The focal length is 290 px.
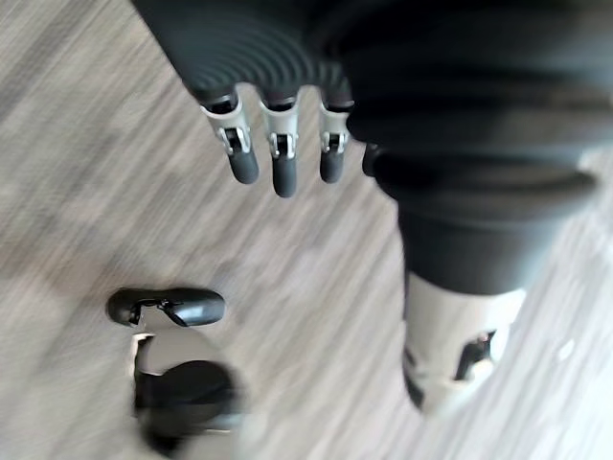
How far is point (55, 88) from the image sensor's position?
0.485 m

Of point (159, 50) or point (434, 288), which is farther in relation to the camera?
point (159, 50)

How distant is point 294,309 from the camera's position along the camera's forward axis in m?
0.683

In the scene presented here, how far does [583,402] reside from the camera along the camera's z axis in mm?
1321

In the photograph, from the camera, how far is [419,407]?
3.79 inches

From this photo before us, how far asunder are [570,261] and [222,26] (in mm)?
1578

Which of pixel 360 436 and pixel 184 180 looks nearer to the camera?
pixel 184 180

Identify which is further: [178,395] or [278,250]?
[278,250]

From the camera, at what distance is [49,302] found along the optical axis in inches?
19.39

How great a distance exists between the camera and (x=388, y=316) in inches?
31.71

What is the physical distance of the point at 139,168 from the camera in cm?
53.6

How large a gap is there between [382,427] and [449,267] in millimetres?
930

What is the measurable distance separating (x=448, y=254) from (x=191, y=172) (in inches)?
23.18

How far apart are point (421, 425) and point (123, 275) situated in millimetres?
909

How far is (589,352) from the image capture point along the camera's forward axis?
4.336 feet

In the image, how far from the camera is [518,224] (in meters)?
0.061

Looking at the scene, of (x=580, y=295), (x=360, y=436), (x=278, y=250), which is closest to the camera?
(x=278, y=250)

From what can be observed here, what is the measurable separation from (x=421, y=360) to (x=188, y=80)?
107 mm

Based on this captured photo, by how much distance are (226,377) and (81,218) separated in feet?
1.372

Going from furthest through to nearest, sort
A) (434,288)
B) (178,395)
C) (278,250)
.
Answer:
1. (278,250)
2. (178,395)
3. (434,288)

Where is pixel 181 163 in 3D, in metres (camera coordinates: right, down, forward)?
(-0.260, -0.144, 0.563)

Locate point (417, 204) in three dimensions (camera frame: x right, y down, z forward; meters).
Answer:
(0.022, -0.007, 0.063)

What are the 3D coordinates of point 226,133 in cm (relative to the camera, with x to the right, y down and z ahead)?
(-4.5, -5.2, 14.6)
